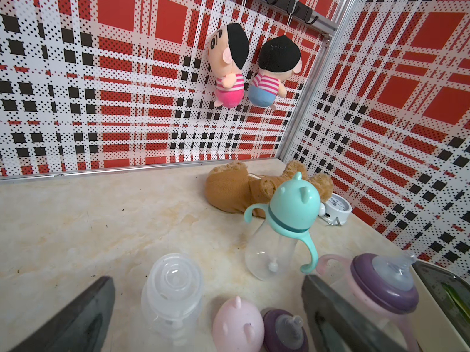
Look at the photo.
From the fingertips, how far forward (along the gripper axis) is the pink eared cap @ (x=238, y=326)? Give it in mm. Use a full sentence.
Along where the gripper points, the separation between its tips and the pink eared cap @ (x=238, y=326) is 76 millimetres.

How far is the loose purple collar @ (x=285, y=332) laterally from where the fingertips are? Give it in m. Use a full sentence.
The horizontal offset in the image from the tool tip to the loose purple collar @ (x=285, y=332) is 0.106 metres right.

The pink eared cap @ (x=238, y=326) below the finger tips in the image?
Yes.

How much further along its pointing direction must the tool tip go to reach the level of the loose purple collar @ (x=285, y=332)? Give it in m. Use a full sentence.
The approach-axis offset between the TCP and the loose purple collar @ (x=285, y=332) is 0.087 metres.

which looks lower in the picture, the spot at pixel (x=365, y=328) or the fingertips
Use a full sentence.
In the picture, the spot at pixel (x=365, y=328) appears lower than the fingertips.

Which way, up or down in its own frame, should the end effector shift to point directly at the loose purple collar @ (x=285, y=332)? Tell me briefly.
You'd move down.

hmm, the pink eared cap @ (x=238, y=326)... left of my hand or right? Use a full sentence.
To center on the pink eared cap @ (x=238, y=326), the arm must translate right.

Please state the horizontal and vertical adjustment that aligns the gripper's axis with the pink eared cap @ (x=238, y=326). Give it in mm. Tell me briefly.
It's 39 millimetres right and 179 millimetres down.

